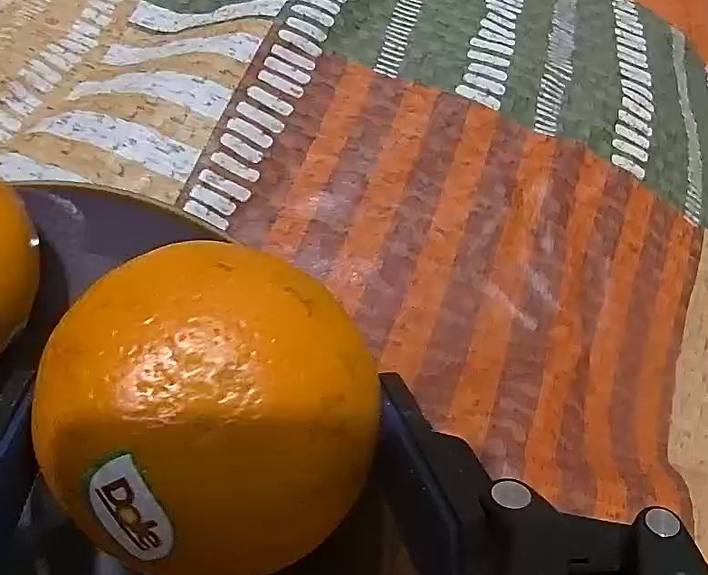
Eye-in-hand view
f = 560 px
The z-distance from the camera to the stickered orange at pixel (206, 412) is 80 millimetres.
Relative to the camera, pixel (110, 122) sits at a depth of 177 millimetres.
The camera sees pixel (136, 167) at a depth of 170 millimetres.
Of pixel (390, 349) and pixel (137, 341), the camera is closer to pixel (137, 341).
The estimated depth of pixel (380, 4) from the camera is 205 millimetres.
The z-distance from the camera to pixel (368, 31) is 200 millimetres.
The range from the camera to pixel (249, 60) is 186 millimetres.
